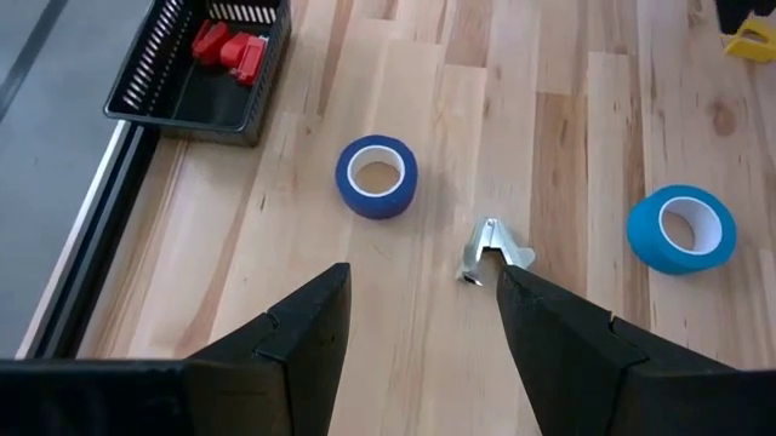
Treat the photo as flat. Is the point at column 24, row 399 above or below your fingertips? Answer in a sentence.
The point at column 24, row 399 appears below the fingertips in the photo.
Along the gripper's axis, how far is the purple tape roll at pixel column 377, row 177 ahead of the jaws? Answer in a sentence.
Projected onto the approach axis, the distance from the fingertips to the purple tape roll at pixel column 377, row 177 comes to 21.8 cm.
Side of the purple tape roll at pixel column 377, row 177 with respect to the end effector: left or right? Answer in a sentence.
The purple tape roll at pixel column 377, row 177 is positioned to the gripper's left.
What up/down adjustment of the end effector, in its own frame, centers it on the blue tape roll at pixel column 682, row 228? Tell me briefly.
It's 5.0 cm down.
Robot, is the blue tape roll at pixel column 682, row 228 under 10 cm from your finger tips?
no
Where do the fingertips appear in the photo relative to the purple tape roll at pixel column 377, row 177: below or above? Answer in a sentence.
The fingertips appear below the purple tape roll at pixel column 377, row 177 in the photo.
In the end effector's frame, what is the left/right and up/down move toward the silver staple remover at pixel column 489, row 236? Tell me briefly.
Shift 6.0 cm right and 5.1 cm down.
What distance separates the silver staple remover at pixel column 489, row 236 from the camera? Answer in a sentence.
The picture puts the silver staple remover at pixel column 489, row 236 at a depth of 28.4 cm.
